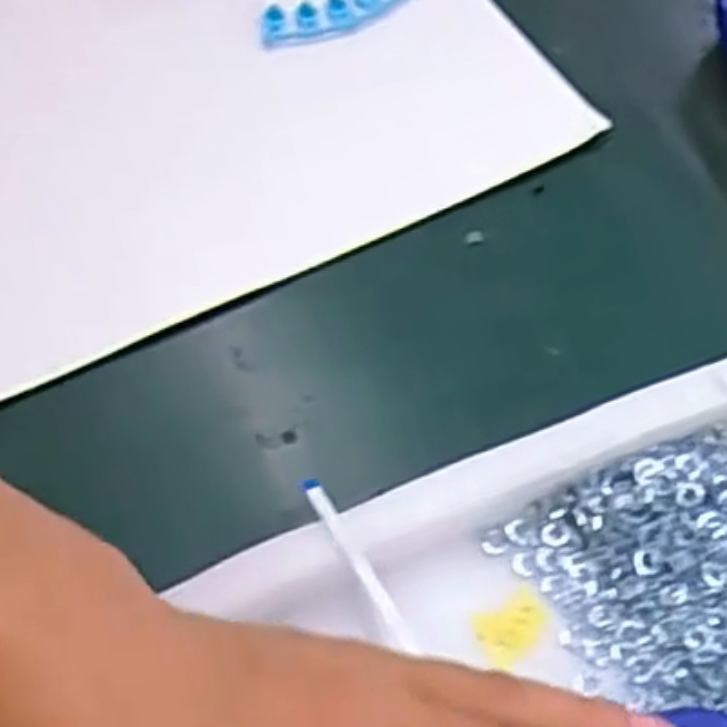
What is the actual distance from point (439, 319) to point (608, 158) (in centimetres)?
12.4

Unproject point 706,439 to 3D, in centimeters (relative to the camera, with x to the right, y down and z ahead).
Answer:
(14.0, 3.1, 45.5)

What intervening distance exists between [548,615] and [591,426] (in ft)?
0.25

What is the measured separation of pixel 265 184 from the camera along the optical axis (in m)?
0.83

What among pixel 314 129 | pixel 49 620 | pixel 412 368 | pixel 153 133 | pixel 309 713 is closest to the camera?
pixel 309 713

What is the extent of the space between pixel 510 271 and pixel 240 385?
0.14 meters

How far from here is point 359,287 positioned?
0.54 meters

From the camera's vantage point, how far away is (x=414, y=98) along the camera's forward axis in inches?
27.67

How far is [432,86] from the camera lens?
0.69 metres

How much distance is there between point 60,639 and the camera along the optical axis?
291mm

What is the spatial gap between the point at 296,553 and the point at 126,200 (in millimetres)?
548

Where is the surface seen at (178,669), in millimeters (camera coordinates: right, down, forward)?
(-44, 74, 280)

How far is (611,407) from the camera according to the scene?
455mm

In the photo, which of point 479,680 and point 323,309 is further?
point 323,309

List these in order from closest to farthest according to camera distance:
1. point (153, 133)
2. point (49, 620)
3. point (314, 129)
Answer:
point (49, 620)
point (314, 129)
point (153, 133)

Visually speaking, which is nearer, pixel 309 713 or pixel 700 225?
pixel 309 713

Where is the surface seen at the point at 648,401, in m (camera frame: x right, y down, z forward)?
(0.117, 0.016, 0.457)

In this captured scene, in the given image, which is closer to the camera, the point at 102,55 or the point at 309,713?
the point at 309,713

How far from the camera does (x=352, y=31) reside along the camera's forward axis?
651 mm

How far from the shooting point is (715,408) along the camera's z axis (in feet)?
1.50

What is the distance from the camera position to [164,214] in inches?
35.79

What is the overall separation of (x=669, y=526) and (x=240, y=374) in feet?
0.67
